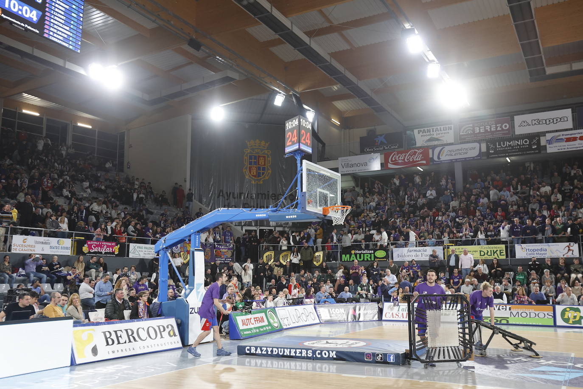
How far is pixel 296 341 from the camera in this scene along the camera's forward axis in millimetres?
10867

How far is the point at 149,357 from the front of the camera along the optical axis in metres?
9.98

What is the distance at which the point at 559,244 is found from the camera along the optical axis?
2017 cm

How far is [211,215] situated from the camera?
12.3 metres

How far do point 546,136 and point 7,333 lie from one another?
997 inches

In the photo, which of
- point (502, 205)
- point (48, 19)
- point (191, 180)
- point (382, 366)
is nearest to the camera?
point (382, 366)

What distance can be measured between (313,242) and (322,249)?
627 millimetres

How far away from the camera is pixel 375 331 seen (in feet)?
50.9

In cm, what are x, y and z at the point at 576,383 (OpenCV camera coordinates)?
(428, 283, 727)

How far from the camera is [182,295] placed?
11.9 meters

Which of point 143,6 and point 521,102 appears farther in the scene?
point 521,102

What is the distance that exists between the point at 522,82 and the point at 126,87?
2202 centimetres

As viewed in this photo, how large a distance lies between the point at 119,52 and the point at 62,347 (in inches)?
580

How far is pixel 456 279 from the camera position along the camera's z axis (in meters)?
20.3

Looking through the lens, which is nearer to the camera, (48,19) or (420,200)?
(48,19)

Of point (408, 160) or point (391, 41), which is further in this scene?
point (408, 160)

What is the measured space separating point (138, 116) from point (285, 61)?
12.3 metres

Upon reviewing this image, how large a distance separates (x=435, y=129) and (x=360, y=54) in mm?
7745

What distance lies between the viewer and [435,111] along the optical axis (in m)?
30.9

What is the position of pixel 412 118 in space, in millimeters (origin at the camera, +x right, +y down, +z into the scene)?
(8029, -5037, 32188)

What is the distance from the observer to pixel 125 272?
18094 mm

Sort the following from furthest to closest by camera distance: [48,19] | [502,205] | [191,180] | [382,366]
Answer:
[191,180] → [502,205] → [48,19] → [382,366]

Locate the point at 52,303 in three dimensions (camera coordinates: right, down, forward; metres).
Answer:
(-4.95, 2.26, 10.03)
